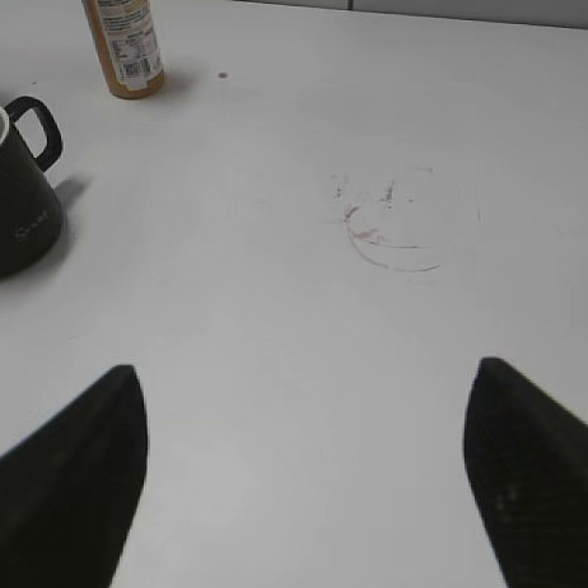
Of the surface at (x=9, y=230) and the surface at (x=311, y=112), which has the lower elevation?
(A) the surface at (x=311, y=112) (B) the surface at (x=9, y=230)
(A) the surface at (x=311, y=112)

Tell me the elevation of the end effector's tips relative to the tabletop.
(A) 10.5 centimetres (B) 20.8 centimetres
(B) 20.8 centimetres

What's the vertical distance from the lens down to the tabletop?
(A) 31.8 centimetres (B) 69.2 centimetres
(A) 31.8 centimetres

